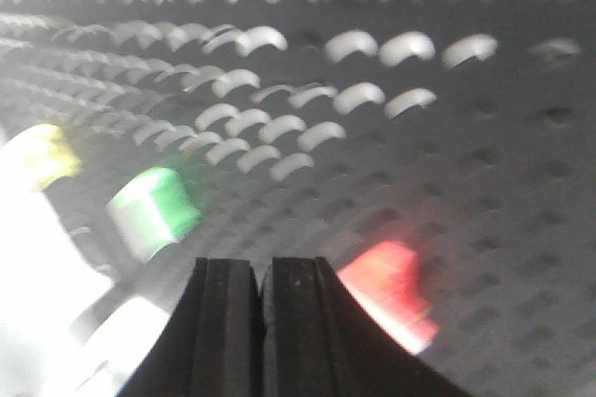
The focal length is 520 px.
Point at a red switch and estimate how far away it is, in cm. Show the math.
Pixel: (388, 286)
Opposite edges: (365, 252), (435, 334)
Apparent span = √((435 − 365)² + (334 − 252)²) = 108 px
True span ≈ 4.2 cm
Depth = focal length × true span / apparent span = 520 × 4.2 / 108 = 20.2 cm
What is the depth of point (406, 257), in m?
0.188
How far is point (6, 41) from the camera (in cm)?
30.5
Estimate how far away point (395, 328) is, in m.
0.193
